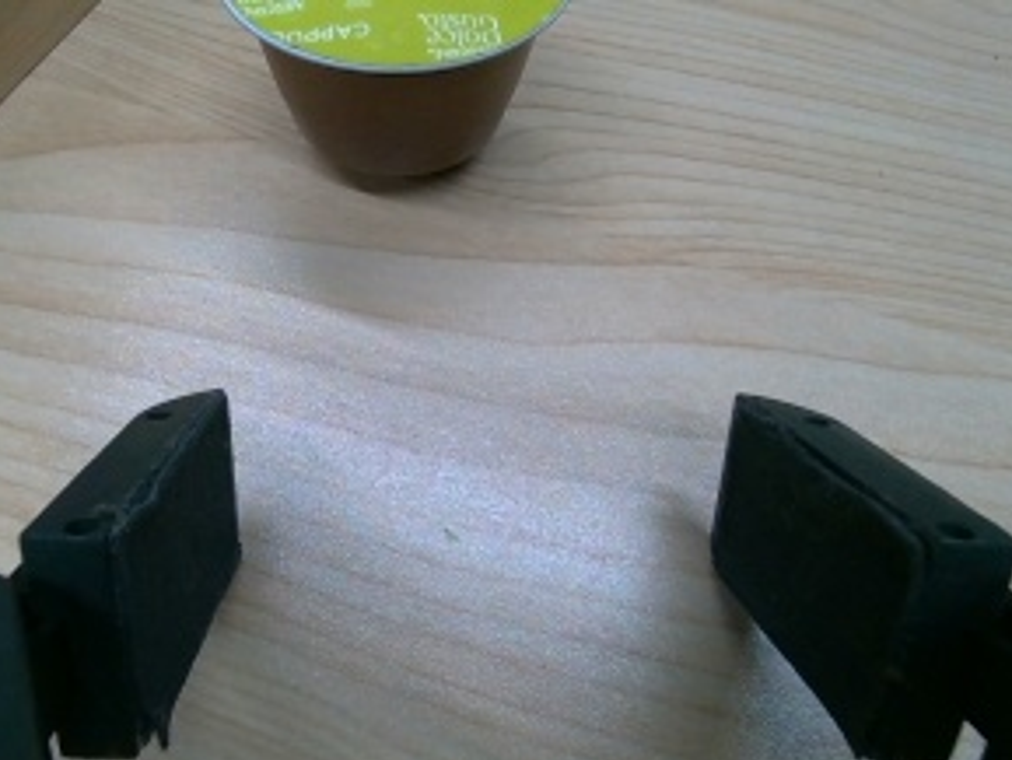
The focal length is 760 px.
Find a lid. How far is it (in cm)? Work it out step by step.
Pixel: (386, 36)
Endpoints: (260, 36), (530, 36)
Span in the image = 530 - 260 = 270 px
Real span ≈ 3.6 cm
Distance from the camera = focal length × real span / span in the image = 760 × 3.6 / 270 = 10.1 cm
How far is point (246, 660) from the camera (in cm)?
9.8
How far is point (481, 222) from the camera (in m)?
0.134
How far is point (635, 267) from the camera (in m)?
0.129
